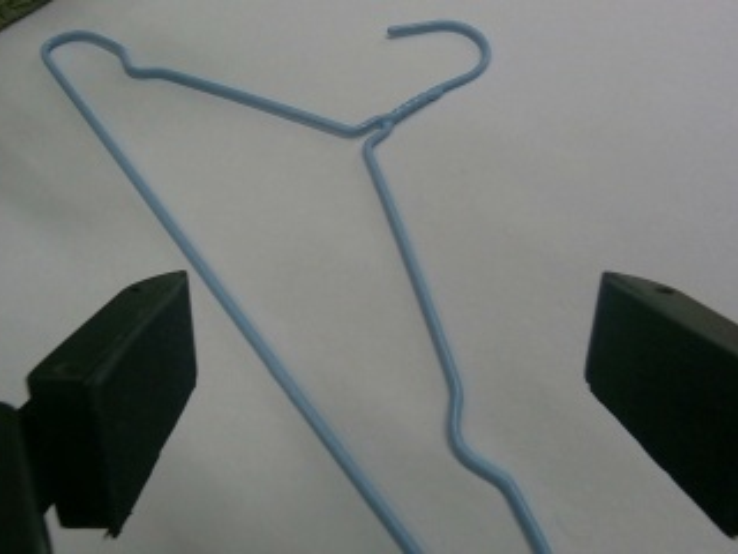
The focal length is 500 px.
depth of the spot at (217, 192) I'd say 244 mm.
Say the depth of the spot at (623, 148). Somewhere near 245 mm.
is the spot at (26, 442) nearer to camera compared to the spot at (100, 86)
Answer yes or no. Yes.
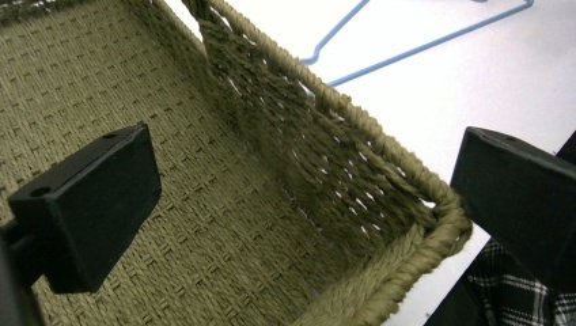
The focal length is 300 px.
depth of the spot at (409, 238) I'd say 101 mm.
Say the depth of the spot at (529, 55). Somewhere near 336 mm.
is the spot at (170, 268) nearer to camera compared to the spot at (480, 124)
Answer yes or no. Yes.
